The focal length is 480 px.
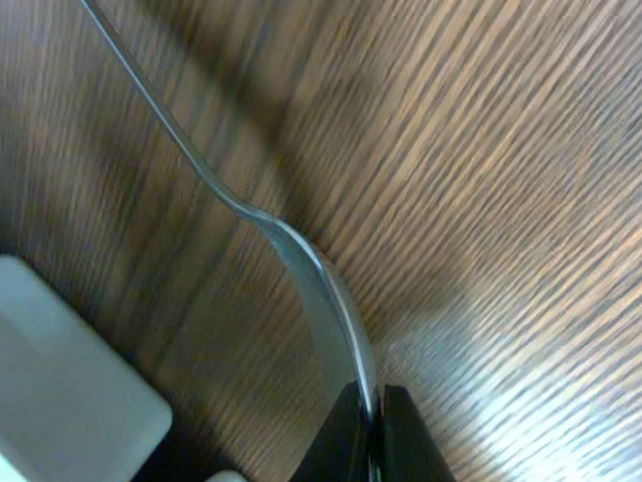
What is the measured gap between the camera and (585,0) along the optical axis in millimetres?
69

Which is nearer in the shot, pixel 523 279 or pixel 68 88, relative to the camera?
pixel 523 279

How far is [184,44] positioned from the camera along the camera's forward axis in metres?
0.110

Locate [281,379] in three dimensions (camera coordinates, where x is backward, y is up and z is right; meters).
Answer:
(-0.136, -0.039, -0.011)

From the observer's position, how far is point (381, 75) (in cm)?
9.0

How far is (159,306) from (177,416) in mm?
44

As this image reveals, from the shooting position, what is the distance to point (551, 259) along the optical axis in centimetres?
8.7

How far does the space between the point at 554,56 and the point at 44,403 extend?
15.5 cm

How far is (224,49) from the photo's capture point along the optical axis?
10.5 cm

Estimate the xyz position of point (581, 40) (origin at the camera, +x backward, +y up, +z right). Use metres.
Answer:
(-0.072, 0.032, 0.042)

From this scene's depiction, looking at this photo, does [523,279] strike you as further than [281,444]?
No

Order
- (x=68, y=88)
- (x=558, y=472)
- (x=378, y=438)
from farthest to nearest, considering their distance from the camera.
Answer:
1. (x=68, y=88)
2. (x=558, y=472)
3. (x=378, y=438)

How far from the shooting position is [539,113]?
0.258 ft

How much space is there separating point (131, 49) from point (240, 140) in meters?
0.036

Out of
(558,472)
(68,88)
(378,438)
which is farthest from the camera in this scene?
(68,88)

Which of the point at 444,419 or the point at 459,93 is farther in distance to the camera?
the point at 444,419

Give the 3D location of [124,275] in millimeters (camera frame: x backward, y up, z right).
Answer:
(-152, -10, -59)

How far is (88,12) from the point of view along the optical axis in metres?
0.120

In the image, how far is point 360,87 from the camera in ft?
0.306

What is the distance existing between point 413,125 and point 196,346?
0.096 m

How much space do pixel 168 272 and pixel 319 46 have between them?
0.261ft

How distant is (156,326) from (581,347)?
0.121 metres

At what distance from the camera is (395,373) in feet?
0.376
